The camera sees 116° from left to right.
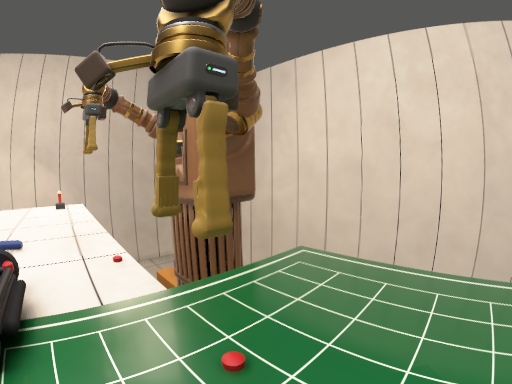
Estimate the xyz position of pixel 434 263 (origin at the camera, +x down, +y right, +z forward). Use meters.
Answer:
(0.403, 1.006, 1.145)

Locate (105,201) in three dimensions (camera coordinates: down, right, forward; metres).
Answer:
(0.092, -1.454, 2.156)

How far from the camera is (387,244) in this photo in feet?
4.465

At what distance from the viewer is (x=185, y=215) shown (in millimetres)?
835

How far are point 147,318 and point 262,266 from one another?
24.7 centimetres

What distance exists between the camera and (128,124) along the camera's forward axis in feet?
7.432

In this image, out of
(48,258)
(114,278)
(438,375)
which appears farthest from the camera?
(48,258)

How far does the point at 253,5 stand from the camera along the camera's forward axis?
358 mm

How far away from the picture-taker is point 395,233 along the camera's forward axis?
132.3 centimetres

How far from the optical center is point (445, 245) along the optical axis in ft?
3.611

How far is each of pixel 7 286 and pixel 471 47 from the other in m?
1.883

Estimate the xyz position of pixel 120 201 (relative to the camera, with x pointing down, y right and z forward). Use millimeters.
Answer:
(94, -1341, 2266)

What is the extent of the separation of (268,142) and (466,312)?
6.143 ft

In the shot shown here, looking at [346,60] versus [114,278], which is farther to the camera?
[346,60]

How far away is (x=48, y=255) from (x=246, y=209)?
1.838 meters

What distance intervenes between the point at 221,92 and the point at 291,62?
187.1 cm

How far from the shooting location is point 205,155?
0.542 feet

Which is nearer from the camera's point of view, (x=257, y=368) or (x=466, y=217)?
(x=257, y=368)

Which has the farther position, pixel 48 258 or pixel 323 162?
pixel 323 162

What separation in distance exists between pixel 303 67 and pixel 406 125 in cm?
87.6

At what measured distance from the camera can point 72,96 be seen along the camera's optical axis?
1.822 meters

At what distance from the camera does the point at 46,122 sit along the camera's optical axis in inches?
66.02

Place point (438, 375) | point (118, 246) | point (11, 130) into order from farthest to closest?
point (11, 130) → point (118, 246) → point (438, 375)
